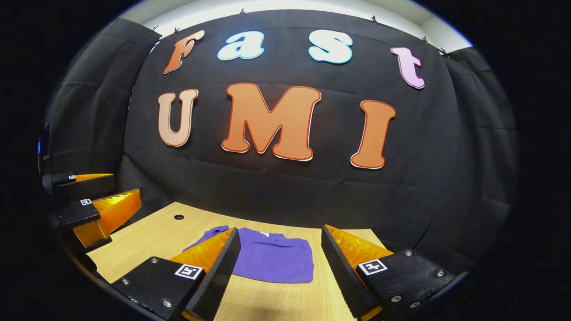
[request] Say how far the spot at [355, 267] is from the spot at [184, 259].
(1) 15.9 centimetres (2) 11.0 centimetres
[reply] (2)
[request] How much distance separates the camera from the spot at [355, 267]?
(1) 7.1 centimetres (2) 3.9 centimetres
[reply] (1)
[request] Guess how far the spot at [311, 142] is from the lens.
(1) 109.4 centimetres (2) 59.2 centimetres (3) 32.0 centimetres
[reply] (2)
